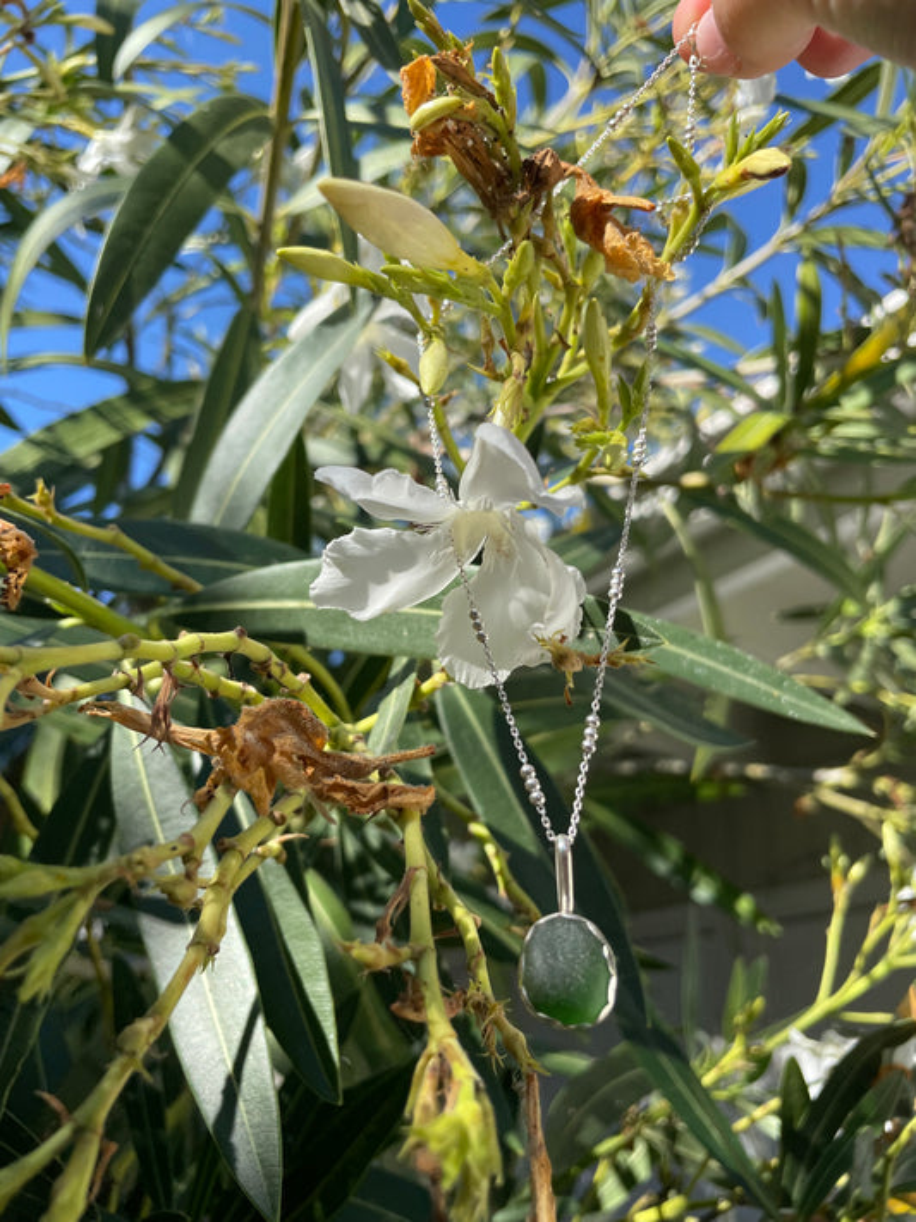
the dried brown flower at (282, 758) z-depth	29.3 cm
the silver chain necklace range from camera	31.1 cm
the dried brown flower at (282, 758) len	6.0 cm
